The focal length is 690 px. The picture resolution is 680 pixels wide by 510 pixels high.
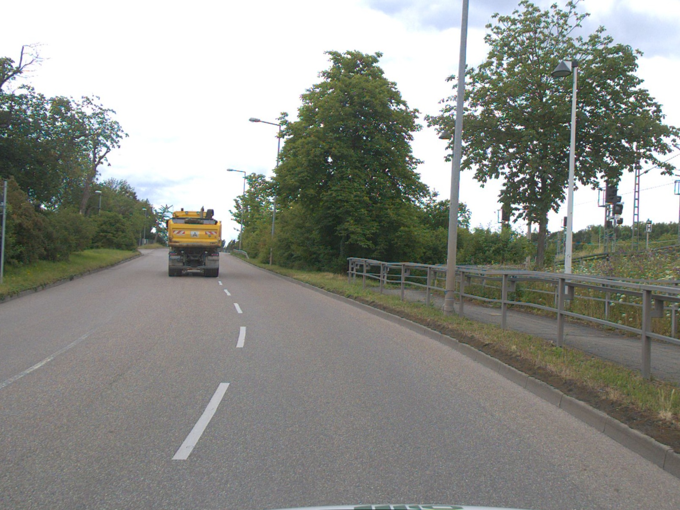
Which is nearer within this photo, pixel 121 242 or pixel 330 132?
pixel 330 132

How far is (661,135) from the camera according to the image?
19921 mm

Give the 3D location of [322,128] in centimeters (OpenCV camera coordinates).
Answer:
(-84, -598, 3401)

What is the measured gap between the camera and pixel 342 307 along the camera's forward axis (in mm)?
19393

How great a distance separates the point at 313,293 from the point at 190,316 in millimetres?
8775

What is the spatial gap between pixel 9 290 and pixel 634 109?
62.9 ft

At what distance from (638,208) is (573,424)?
4403cm

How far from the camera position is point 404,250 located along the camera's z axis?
125 feet

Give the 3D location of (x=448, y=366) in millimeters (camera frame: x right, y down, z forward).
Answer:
(1507, 1477, 9498)

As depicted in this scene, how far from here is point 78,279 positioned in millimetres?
31186

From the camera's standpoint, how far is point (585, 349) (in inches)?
372

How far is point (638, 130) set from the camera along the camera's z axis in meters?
19.1

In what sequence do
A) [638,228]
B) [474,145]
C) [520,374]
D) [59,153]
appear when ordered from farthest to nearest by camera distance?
[638,228], [59,153], [474,145], [520,374]

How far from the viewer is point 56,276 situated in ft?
90.6

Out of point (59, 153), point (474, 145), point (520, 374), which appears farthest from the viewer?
point (59, 153)

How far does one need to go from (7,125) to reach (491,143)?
79.6 feet

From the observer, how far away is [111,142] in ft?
131

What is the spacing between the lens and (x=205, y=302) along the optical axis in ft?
67.2

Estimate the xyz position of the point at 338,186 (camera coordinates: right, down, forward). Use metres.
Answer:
(-0.05, -3.19, 33.73)

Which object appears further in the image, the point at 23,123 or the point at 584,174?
the point at 23,123

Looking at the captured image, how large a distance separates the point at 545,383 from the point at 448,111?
52.2ft

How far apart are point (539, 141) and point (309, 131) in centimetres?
1548

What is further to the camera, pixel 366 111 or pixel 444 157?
pixel 366 111
